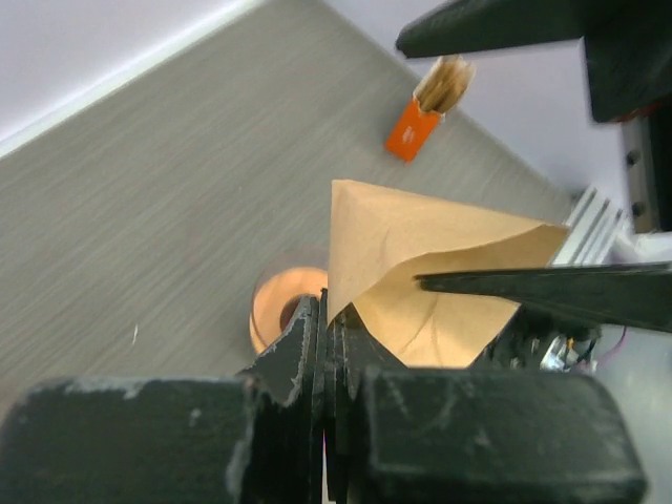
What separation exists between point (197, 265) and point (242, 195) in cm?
12.8

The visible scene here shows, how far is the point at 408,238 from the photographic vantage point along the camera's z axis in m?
0.133

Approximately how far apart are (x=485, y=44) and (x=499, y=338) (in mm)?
546

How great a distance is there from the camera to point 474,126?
2.570 feet

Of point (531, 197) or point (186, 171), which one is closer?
point (186, 171)

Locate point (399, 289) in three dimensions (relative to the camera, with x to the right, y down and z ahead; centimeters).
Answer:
(2.4, 1.4, 16.0)

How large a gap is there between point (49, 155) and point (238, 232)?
0.299 m

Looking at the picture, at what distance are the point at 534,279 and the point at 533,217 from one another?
67.2 centimetres

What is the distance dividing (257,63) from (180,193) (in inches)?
11.60

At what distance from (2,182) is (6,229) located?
7.5 cm

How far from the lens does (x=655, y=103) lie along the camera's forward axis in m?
0.139

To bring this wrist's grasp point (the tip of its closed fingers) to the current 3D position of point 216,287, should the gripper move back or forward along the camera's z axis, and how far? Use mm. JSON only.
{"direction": "forward", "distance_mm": 427}

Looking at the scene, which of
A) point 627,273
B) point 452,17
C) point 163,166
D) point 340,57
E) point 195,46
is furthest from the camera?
point 340,57

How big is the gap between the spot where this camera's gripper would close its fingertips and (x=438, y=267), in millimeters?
45

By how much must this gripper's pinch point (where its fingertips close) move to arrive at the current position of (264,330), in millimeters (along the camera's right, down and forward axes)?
(-72, 60, 276)

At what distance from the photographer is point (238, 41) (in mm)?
749

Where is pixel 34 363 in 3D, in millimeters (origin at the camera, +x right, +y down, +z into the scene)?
(-370, 134, 498)

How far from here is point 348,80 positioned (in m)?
0.764

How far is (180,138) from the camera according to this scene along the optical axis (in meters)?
0.651

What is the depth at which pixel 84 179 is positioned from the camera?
1.958 ft

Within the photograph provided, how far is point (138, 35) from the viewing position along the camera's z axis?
0.659 metres

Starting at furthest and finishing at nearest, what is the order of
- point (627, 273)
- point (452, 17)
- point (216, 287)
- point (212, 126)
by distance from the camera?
point (212, 126) → point (216, 287) → point (452, 17) → point (627, 273)

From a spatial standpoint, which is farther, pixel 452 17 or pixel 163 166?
pixel 163 166

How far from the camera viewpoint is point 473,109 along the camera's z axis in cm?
79.4

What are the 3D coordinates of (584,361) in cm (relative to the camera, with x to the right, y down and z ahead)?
(38.7, 16.8, 63.8)

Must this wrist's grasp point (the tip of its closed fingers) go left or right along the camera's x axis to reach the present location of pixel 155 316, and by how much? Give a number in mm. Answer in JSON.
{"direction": "left", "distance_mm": 238}

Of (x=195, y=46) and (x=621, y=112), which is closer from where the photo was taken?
(x=621, y=112)
